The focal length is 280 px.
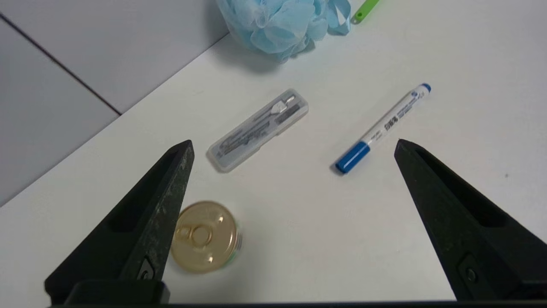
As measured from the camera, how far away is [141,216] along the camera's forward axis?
0.078 meters

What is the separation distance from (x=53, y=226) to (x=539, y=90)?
58.5 cm

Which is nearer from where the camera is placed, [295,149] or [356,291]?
[356,291]

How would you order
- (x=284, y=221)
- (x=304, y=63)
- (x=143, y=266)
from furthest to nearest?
(x=304, y=63) > (x=284, y=221) > (x=143, y=266)

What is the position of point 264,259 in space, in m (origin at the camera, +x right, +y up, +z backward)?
(-0.007, -0.109, -0.279)

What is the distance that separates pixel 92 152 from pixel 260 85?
24.0cm

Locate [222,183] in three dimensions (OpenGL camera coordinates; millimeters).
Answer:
(-56, -37, -319)

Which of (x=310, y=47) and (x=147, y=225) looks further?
(x=310, y=47)

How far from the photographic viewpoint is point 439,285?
250mm

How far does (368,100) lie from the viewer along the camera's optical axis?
0.335 meters

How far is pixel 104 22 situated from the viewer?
0.286 metres

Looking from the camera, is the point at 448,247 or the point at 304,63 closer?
the point at 448,247

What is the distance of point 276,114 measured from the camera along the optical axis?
1.087 ft

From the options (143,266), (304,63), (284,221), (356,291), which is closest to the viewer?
(143,266)

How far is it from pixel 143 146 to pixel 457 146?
372 millimetres

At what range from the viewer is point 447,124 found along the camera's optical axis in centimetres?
30.8

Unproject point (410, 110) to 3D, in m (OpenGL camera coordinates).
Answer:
(0.161, 0.048, -0.316)

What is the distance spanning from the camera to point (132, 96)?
1.218 ft

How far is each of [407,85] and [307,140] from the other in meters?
0.142

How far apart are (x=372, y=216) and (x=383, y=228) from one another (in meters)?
0.015

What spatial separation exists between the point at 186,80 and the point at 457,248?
0.377 meters

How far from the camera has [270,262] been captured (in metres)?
0.277

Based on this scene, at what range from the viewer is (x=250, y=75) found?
37.7 centimetres
